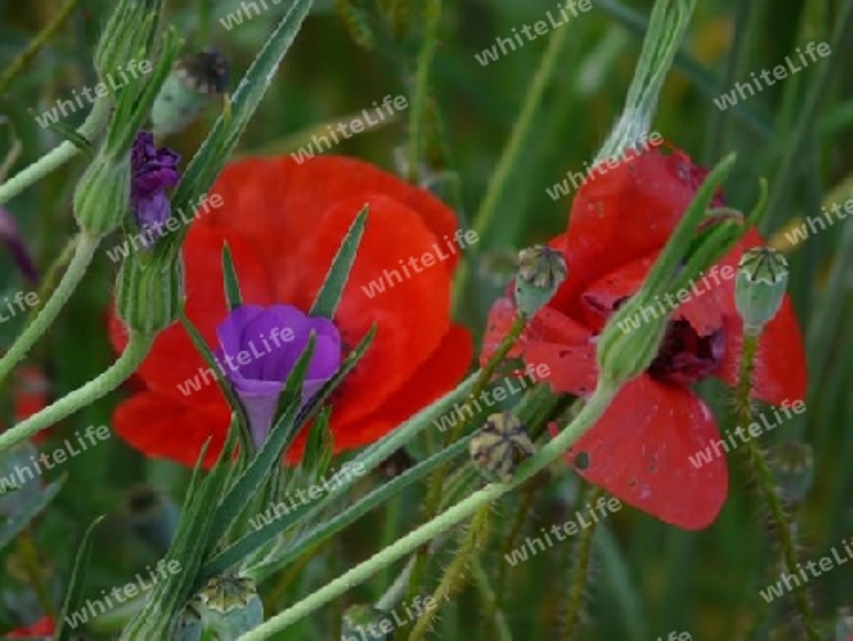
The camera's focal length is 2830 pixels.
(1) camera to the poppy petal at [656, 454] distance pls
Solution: Approximately 505 millimetres
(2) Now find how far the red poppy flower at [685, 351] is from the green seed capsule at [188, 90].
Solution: Approximately 115 millimetres
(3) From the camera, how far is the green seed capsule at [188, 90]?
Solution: Approximately 568 millimetres
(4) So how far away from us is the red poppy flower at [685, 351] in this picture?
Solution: Approximately 533 millimetres
